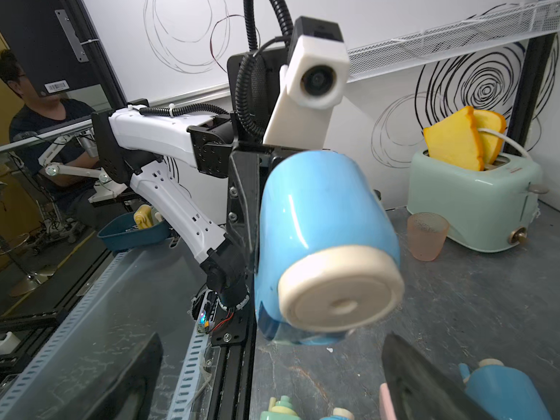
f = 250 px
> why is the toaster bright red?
it isn't red, the toaster is a pale mint green.
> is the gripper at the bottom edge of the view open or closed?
it's open, with its two dark fingers spread apart.
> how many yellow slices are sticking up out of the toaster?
there are two yellow slices.
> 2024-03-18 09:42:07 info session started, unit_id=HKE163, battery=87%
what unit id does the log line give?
the unit id is HKE163.
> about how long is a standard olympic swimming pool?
an olympic pool is 50 metres long.
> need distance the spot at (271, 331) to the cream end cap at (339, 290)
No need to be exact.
5cm
